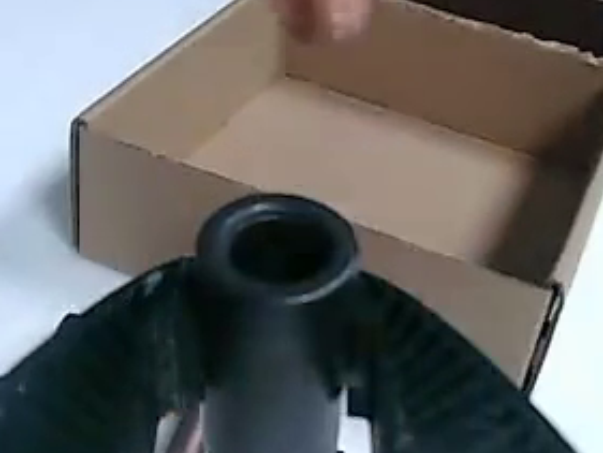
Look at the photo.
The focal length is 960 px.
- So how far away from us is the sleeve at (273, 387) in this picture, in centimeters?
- 12.8 cm
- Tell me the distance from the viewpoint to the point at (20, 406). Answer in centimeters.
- 10.6 cm
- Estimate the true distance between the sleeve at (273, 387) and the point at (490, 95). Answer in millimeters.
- 312 mm
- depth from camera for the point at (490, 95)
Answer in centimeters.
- 41.7 cm
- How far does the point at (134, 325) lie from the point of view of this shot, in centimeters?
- 12.2 cm
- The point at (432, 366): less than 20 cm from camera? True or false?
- true
